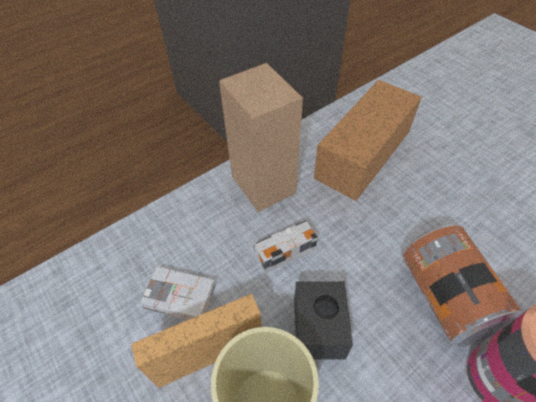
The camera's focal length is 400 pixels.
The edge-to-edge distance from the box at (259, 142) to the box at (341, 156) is 1.4 inches.
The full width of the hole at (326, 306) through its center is 1.0 inches.
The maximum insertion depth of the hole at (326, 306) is 0.5 inches.
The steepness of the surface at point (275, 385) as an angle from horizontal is 0 degrees.
